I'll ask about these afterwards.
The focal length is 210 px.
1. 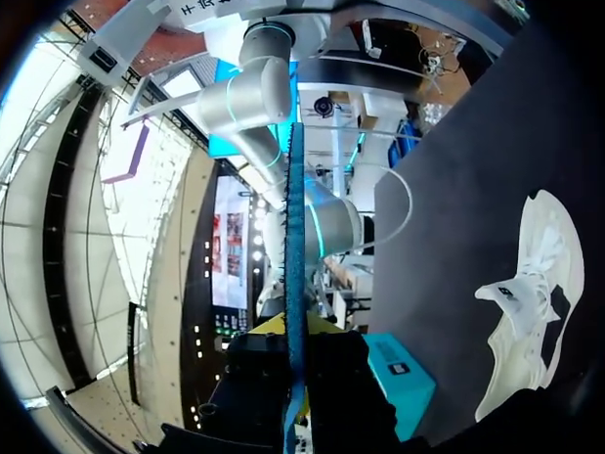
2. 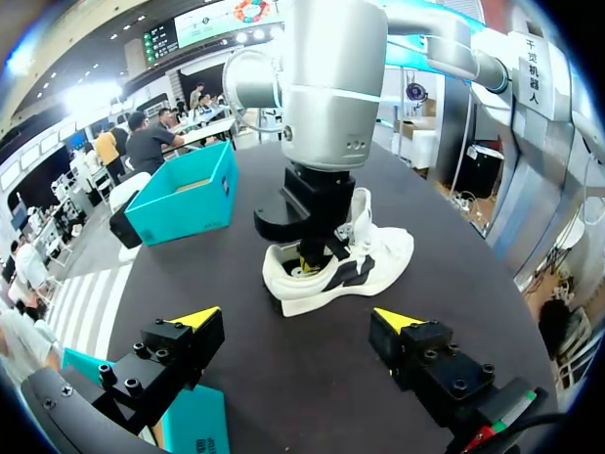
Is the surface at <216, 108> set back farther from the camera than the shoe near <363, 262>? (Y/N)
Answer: Y
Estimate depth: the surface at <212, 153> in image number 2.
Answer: 0.73 metres
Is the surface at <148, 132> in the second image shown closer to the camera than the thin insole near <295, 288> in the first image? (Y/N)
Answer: N
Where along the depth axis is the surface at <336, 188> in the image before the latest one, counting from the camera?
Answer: 2.44 metres
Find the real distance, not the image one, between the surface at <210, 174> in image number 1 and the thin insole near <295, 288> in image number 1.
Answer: 6.81 metres
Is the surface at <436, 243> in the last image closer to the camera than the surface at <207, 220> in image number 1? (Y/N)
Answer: Y
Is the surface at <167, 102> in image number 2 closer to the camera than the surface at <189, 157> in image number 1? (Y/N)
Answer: Y
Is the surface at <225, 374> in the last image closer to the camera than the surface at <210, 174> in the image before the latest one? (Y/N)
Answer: Y
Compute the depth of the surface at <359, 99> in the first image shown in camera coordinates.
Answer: 1.74 metres
